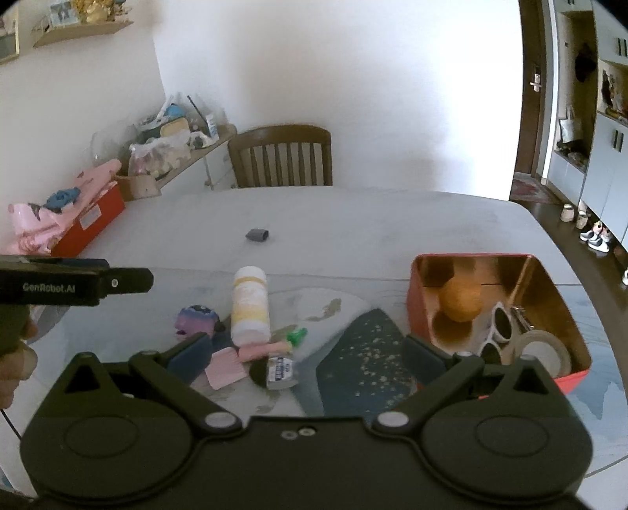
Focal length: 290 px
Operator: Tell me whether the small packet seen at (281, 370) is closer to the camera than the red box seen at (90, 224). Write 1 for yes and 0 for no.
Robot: 1
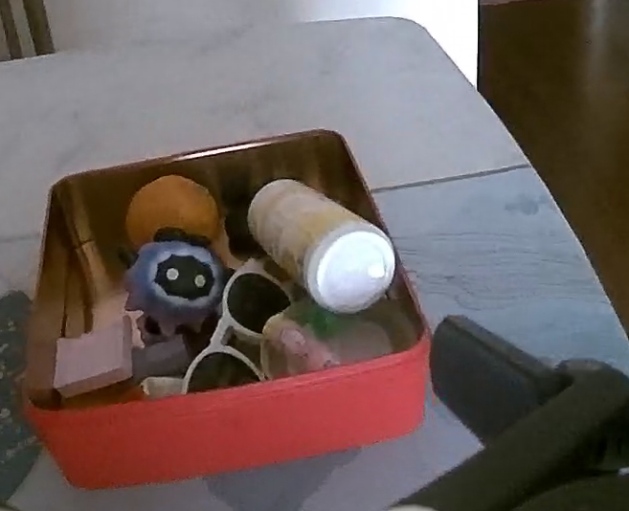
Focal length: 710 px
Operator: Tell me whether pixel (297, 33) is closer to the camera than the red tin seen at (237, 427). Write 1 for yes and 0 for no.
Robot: 0
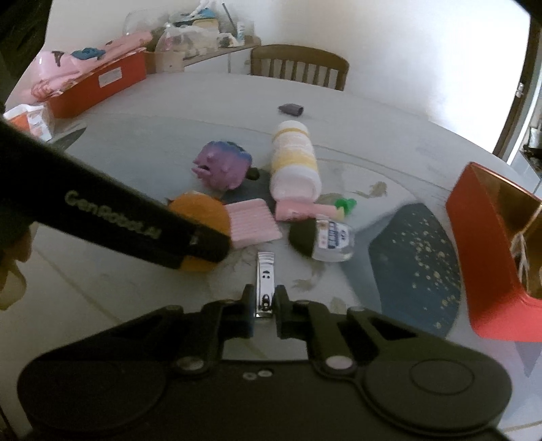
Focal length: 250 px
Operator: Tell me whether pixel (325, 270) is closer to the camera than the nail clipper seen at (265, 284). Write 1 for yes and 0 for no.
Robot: 0
